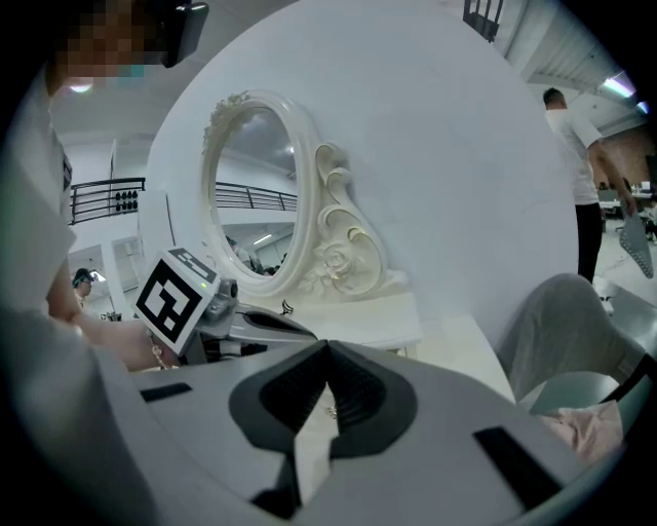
Q: depth of the white wall at x=441, y=155
[centimeters] Just the number.
A: 21.9
Q: What's the range from the camera to the point at x=319, y=211 in centimeters? Just the number.
A: 30.2
Q: Find the real distance, not the image one, between the white wall at x=441, y=155 and the point at x=392, y=198. [centimeters] Just the number.
A: 13.1
Q: how far is it the point at x=443, y=334 to the point at x=319, y=211
[centimeters] Just the number.
A: 34.7
Q: What's the length of the vector from the point at x=324, y=176 to the point at x=346, y=210 in centimeters? Just the number.
A: 8.2
Q: Tell me the distance from the viewpoint to the point at x=346, y=210. [centimeters] Just the number.
A: 27.8
